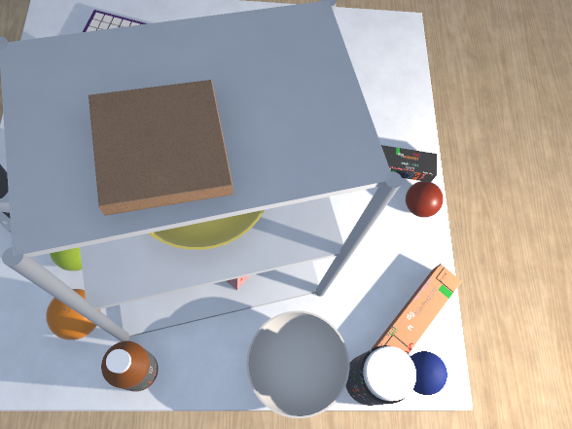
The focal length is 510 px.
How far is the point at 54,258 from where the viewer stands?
814 mm

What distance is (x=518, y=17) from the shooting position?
2.025m

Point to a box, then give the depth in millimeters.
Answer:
[158, 147], 437 millimeters

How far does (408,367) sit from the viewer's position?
71.7 centimetres

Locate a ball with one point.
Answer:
(424, 198)

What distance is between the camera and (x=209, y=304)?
0.853m

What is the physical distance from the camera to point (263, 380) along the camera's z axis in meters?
0.809

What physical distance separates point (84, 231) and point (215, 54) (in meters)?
0.210

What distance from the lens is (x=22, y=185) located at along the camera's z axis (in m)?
0.435

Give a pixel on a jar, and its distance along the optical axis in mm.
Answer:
(381,376), 709 mm

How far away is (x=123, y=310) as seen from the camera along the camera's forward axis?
2.747 ft

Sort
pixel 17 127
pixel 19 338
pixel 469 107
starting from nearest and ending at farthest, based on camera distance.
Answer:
pixel 17 127, pixel 19 338, pixel 469 107

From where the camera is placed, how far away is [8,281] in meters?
0.848

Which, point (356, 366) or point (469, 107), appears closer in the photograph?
point (356, 366)

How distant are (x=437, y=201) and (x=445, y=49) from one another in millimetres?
1237

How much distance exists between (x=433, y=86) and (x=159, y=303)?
4.599ft

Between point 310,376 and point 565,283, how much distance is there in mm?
1162

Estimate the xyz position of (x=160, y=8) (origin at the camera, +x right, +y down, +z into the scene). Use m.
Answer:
(-0.264, -0.436, 1.081)

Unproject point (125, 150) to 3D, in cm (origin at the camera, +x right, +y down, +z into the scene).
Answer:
(-13.5, -5.4, 43.3)

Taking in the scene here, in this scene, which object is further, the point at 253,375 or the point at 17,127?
the point at 253,375
